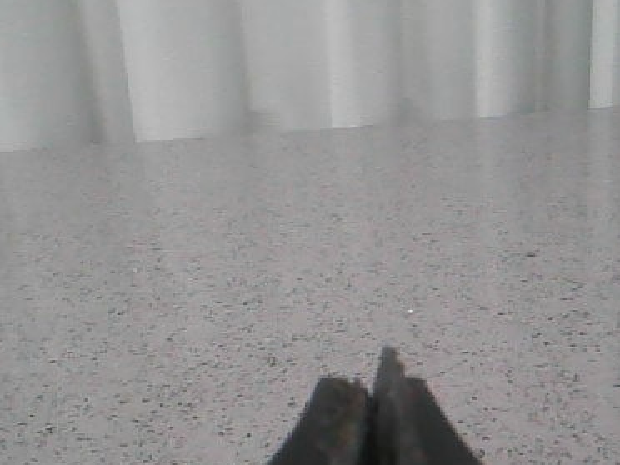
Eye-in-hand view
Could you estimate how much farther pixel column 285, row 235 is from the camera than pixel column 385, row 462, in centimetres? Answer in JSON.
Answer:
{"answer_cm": 38.3}
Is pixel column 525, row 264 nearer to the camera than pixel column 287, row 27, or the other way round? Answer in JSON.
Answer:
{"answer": "pixel column 525, row 264"}
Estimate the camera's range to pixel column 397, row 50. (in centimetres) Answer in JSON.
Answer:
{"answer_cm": 73.3}
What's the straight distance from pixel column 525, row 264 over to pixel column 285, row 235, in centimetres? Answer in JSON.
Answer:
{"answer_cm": 14.5}
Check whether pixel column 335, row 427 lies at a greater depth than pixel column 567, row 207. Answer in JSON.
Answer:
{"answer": false}
